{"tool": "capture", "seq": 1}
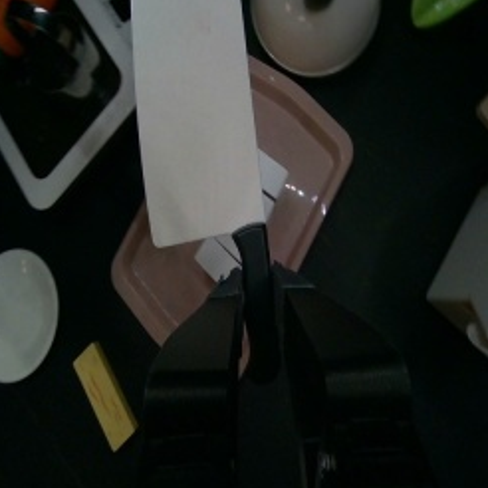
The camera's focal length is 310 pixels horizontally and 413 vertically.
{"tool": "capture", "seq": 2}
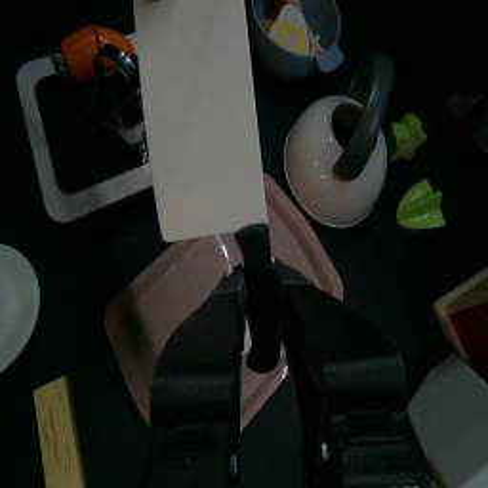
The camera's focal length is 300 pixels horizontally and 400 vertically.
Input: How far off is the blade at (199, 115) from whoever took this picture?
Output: 120 millimeters
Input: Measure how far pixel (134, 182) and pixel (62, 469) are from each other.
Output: 214 millimeters
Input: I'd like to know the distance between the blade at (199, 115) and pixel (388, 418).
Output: 100 millimeters
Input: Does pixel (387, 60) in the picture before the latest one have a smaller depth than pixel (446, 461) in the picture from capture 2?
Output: nope
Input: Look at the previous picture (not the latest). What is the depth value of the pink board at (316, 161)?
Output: 324 millimeters
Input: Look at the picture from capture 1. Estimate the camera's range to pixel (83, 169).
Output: 315 millimeters
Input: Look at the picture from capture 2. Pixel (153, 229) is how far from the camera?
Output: 345 millimeters
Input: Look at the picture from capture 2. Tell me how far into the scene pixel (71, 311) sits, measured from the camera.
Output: 307 millimeters
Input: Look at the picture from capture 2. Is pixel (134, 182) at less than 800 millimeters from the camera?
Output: yep
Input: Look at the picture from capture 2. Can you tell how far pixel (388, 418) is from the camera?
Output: 72 millimeters
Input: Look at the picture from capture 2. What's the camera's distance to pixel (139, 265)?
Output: 331 millimeters
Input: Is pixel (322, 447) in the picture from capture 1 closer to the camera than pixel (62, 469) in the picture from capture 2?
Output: yep
